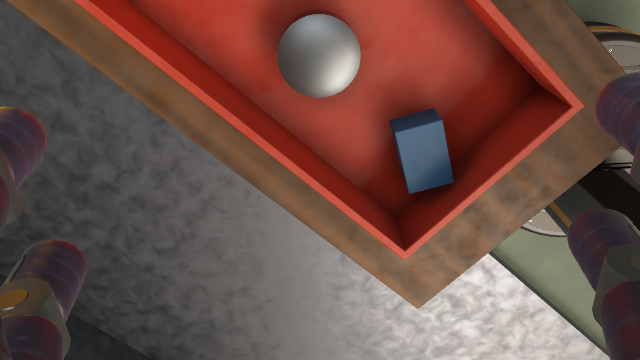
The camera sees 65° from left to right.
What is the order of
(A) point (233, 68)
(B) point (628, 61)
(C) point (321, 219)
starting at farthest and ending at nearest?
(B) point (628, 61)
(C) point (321, 219)
(A) point (233, 68)

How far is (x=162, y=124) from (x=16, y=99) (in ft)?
1.37

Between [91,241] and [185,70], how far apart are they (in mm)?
1334

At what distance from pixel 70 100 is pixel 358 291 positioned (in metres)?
1.12

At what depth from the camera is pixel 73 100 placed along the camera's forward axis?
146.7 centimetres

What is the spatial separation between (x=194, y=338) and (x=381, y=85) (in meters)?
1.55

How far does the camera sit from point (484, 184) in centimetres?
60.5

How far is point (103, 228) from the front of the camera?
166.4 centimetres

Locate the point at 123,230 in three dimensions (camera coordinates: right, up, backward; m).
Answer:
(-0.651, -0.167, -1.670)

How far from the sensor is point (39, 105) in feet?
4.83

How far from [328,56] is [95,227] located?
1.36 meters

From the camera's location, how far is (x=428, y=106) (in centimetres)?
64.8

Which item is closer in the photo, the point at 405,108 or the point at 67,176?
the point at 405,108

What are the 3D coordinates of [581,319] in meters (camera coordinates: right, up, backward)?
(1.027, -0.548, -1.980)

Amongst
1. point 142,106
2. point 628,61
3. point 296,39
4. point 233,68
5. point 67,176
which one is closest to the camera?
point 296,39

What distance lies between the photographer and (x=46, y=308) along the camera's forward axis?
0.434ft

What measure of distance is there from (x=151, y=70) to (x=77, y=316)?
149.2cm

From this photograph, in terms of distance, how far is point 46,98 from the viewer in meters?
1.46

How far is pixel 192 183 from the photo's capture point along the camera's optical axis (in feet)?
5.24

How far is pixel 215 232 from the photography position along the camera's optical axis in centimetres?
168.3

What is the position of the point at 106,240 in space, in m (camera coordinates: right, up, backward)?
(-0.714, -0.202, -1.686)

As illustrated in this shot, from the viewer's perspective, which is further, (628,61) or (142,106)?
(142,106)

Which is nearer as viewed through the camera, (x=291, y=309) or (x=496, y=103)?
(x=496, y=103)
